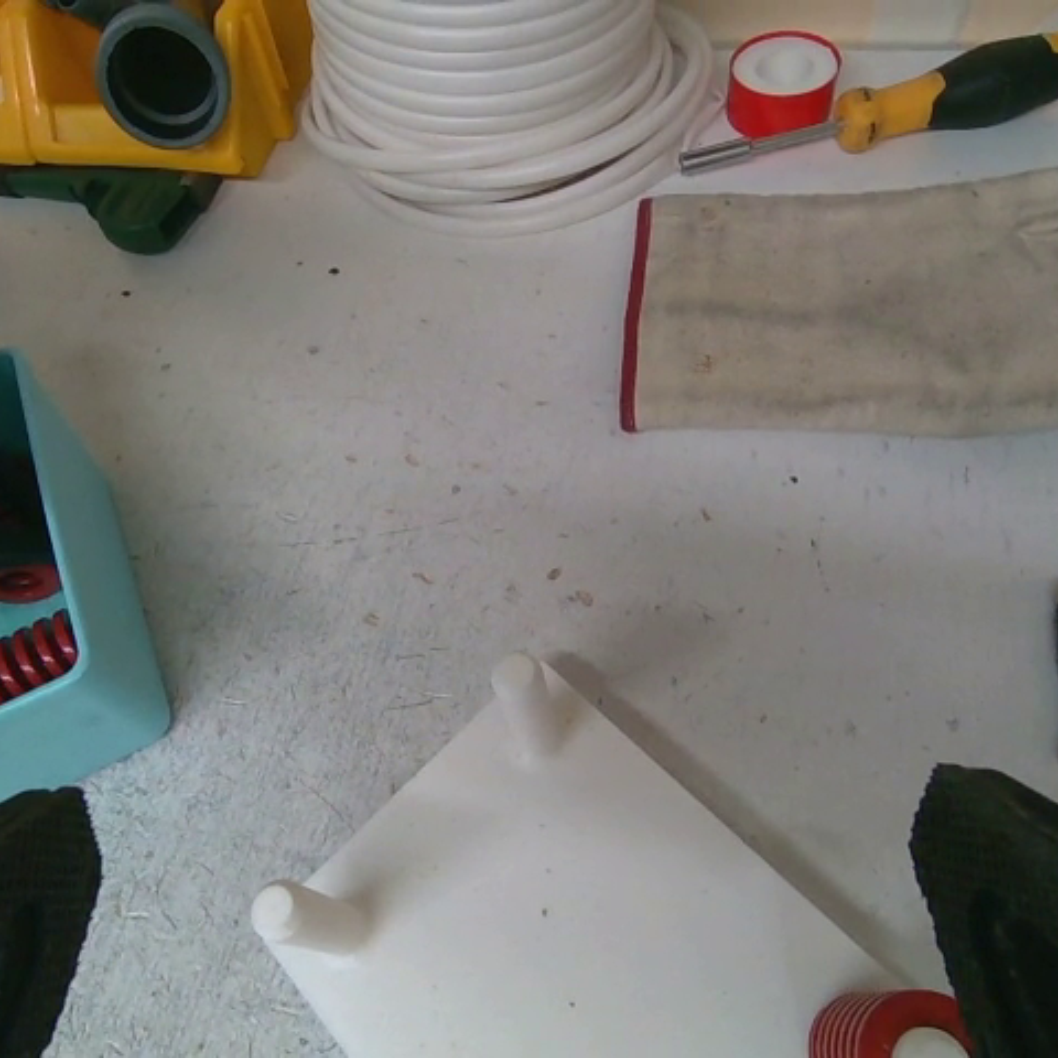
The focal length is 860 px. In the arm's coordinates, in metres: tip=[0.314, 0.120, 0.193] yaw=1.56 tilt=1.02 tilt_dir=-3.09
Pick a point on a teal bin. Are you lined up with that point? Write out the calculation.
Teal bin: at (98, 715)
Going straight down, the gripper lands at: (561, 958)
Error right in the image ~ -0.139 m
Error up in the image ~ 0.065 m
Image right, in the arm's axes = (cos(yaw), sin(yaw)) = (cos(1.56), sin(1.56)) = (0.011, 1.000)
Image up, in the arm's axes = (-sin(yaw), cos(yaw)) = (-1.000, 0.011)
Move = error right * image right + error up * image up = -0.139 * (0.011, 1.000) + 0.065 * (-1.000, 0.011) = (-0.067, -0.138) m
Goal = tip + move = (0.314, 0.120) + (-0.067, -0.138) = (0.247, -0.018) m
Length of the move = sqrt((-0.067)**2 + (-0.138)**2) = 0.153 m
Lined up (within 0.02 m)? 0.153 >= 0.02, so no
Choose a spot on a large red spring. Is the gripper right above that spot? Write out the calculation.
Large red spring: at (34, 655)
Going straight down, the gripper lands at: (561, 958)
Error right in the image ~ -0.176 m
Error up in the image ~ 0.092 m
Image right, in the arm's axes = (cos(yaw), sin(yaw)) = (cos(1.56), sin(1.56)) = (0.011, 1.000)
Image up, in the arm's axes = (-sin(yaw), cos(yaw)) = (-1.000, 0.011)
Move = error right * image right + error up * image up = -0.176 * (0.011, 1.000) + 0.092 * (-1.000, 0.011) = (-0.094, -0.175) m
Goal = tip + move = (0.314, 0.120) + (-0.094, -0.175) = (0.220, -0.055) m
Length of the move = sqrt((-0.094)**2 + (-0.175)**2) = 0.199 m
Lined up (within 0.02 m)? 0.199 >= 0.02, so no
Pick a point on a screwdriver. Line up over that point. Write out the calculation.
Screwdriver: at (995, 82)
Going straight down, the gripper lands at: (561, 958)
Error right in the image ~ 0.207 m
Error up in the image ~ 0.343 m
Image right, in the arm's axes = (cos(yaw), sin(yaw)) = (cos(1.56), sin(1.56)) = (0.011, 1.000)
Image up, in the arm's axes = (-sin(yaw), cos(yaw)) = (-1.000, 0.011)
Move = error right * image right + error up * image up = 0.207 * (0.011, 1.000) + 0.343 * (-1.000, 0.011) = (-0.341, 0.211) m
Goal = tip + move = (0.314, 0.120) + (-0.341, 0.211) = (-0.027, 0.331) m
Length of the move = sqrt((-0.341)**2 + 0.211**2) = 0.401 m
Lined up already (within 0.02 m)? 0.401 >= 0.02, so no
